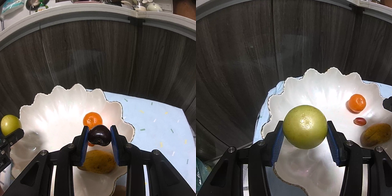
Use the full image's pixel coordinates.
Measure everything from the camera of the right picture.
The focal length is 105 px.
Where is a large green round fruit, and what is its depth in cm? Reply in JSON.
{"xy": [305, 126], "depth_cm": 8.9}
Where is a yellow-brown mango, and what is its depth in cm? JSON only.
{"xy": [375, 134], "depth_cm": 16.5}
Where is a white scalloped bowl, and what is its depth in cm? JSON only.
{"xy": [323, 84], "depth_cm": 25.8}
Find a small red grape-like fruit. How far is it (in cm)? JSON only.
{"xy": [359, 121], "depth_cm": 21.2}
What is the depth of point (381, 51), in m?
0.380
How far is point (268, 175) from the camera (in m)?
0.140
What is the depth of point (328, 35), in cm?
39.7
